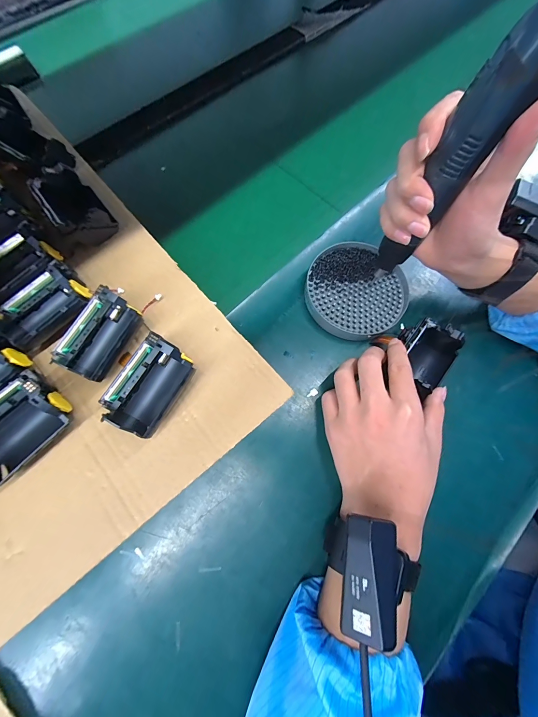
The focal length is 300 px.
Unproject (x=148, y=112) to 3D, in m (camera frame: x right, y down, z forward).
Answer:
(-0.176, -0.361, 0.435)

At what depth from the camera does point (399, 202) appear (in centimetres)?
23.7

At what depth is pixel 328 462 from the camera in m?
0.29

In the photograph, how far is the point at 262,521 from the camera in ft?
0.90

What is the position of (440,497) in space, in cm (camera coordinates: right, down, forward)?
(16.5, 13.4, 28.7)

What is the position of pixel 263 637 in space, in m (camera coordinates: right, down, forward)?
(-0.004, 0.239, 0.254)

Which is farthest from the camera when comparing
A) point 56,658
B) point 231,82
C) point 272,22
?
point 272,22

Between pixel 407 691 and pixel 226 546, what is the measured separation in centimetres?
15.6

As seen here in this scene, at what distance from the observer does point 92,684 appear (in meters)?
0.23

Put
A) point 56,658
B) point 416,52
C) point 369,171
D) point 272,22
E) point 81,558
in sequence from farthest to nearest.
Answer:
1. point 416,52
2. point 272,22
3. point 369,171
4. point 56,658
5. point 81,558

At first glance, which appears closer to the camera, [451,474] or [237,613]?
[237,613]

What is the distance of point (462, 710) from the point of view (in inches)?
12.17

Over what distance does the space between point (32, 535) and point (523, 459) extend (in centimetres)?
45.1

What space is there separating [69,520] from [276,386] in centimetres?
18.4

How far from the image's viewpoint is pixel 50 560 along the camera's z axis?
0.686 feet

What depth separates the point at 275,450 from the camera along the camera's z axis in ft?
0.97

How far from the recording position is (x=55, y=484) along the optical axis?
0.740 ft

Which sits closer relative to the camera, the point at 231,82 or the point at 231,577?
the point at 231,577

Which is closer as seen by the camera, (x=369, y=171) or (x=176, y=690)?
(x=176, y=690)

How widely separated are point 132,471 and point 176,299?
0.15 meters

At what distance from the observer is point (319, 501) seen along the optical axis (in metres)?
0.28

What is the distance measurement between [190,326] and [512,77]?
0.27 metres

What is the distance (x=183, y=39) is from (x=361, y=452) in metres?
0.77
